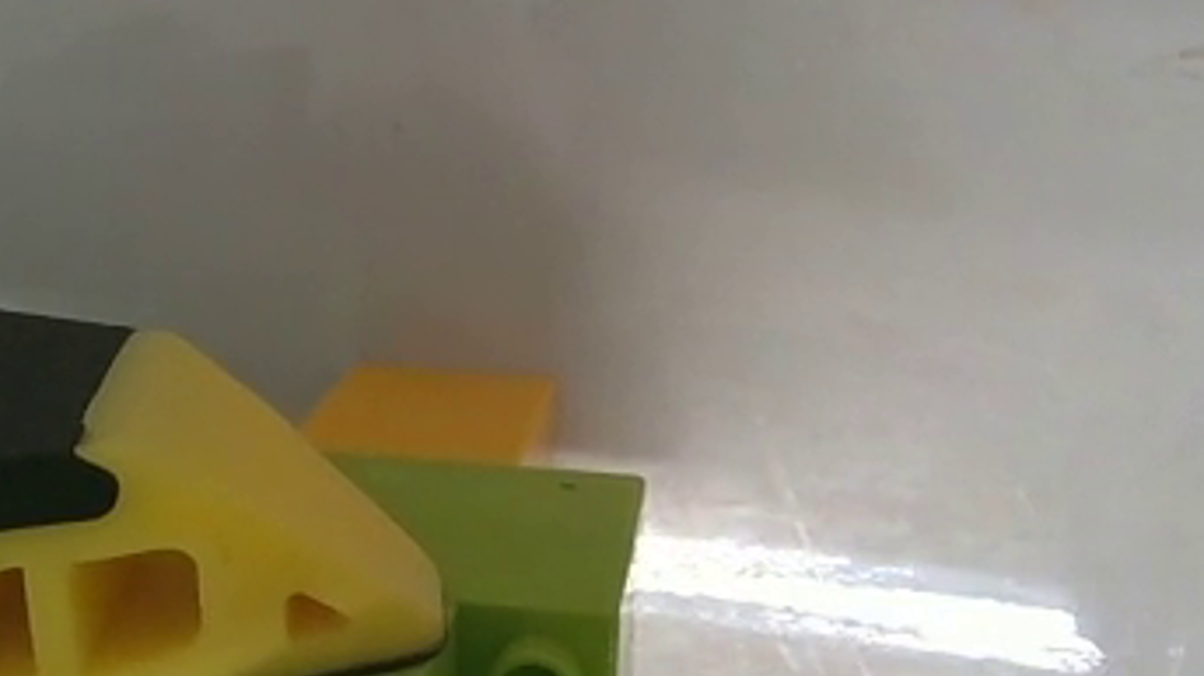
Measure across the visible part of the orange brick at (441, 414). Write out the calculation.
Real size: about 3.3 cm
Endpoints: (317, 406), (555, 422)
Size in pixels = sqrt((555 - 317)^2 + (422 - 406)^2) = 239 px
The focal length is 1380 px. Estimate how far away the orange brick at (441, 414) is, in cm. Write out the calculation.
Distance from the camera = focal length * real size / size in pixels = 1380 * 3.3 / 239 = 19.1 cm
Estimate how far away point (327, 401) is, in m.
0.195
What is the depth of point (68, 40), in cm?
20.0
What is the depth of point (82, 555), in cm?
10.8
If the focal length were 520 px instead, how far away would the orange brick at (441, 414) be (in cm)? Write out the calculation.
Distance from the camera = focal length * real size / size in pixels = 520 * 3.3 / 239 = 7.2 cm
